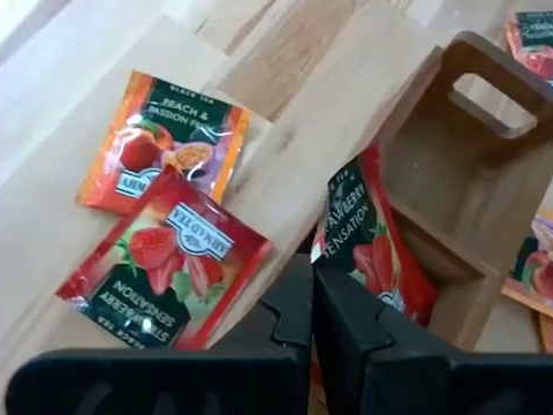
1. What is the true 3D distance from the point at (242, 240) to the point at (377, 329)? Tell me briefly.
Straight line: 5 in.
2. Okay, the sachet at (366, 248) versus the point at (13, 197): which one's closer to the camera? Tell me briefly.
The closer one is the sachet at (366, 248).
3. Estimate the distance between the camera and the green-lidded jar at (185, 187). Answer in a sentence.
This image doesn't seem to have a green-lidded jar in it.
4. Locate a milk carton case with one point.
I don't see a milk carton case.
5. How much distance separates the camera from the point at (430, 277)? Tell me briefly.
6 in, roughly.
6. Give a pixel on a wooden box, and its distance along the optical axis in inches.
(464, 231), 7 in
